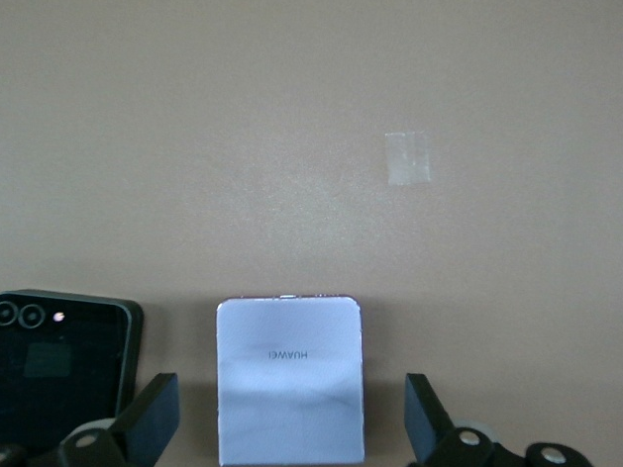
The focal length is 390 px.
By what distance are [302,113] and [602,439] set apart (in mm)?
248

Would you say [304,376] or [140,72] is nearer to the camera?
[304,376]

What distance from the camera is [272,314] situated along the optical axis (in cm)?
17.8

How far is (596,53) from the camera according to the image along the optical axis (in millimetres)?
221

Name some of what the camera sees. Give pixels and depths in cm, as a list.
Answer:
- pale lilac phone [288, 383]: 17.5 cm
- black phone [56, 367]: 19.5 cm

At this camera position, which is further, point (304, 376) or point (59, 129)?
point (59, 129)

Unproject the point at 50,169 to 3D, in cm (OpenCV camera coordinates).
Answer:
(-14.5, -3.5, 21.4)

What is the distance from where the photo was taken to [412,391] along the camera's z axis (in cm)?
13.3

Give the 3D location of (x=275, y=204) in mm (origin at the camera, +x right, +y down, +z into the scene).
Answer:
(-20, -16, 214)

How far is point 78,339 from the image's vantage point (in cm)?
19.5

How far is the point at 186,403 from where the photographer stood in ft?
0.684

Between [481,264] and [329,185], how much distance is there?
9.7 cm

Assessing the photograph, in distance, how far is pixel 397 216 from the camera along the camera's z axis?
0.215 meters

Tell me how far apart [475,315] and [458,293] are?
0.016 m

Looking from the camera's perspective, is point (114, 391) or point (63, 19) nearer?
point (114, 391)

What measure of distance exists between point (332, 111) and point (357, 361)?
0.443ft

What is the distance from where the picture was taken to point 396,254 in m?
0.213

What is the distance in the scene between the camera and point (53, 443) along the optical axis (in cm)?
19.3
